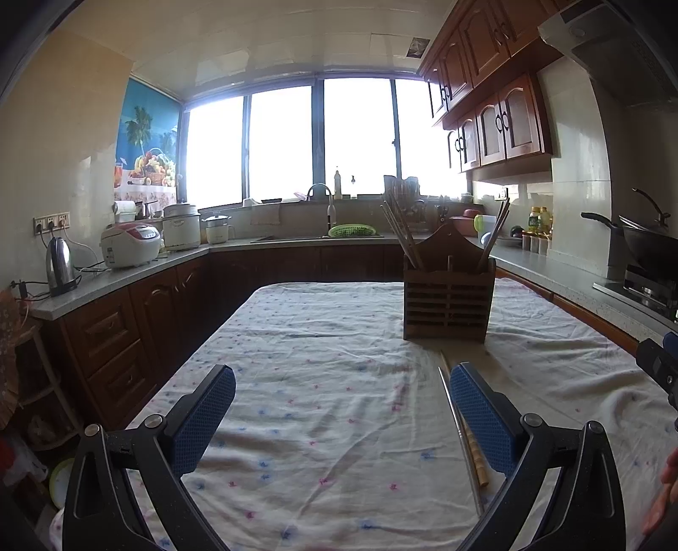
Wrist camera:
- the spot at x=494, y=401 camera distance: 0.072 m
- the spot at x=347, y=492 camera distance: 0.160 m
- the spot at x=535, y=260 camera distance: 0.792 m
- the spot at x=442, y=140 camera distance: 1.793 m
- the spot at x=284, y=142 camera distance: 1.920 m
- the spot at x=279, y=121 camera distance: 1.861 m
